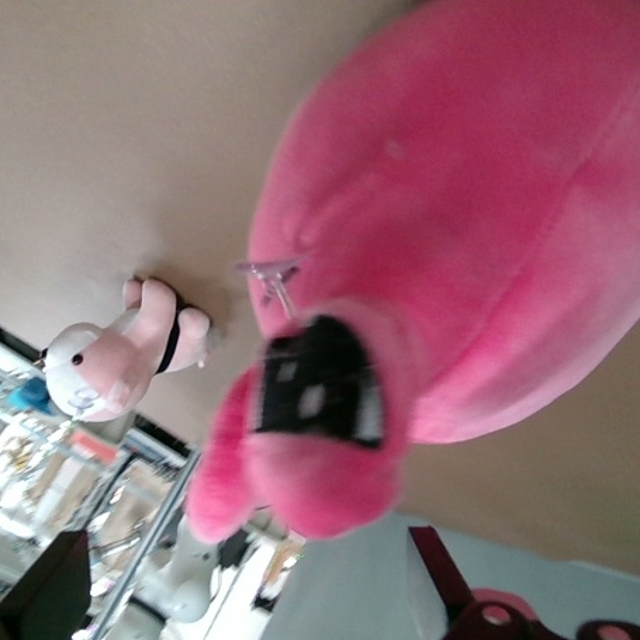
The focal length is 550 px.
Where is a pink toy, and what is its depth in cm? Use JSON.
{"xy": [494, 239], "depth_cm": 14.5}
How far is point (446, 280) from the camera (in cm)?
14.4
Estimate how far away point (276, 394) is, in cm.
13.5
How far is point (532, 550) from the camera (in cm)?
86.2
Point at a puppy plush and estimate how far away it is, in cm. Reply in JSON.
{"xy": [121, 353], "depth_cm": 58.0}
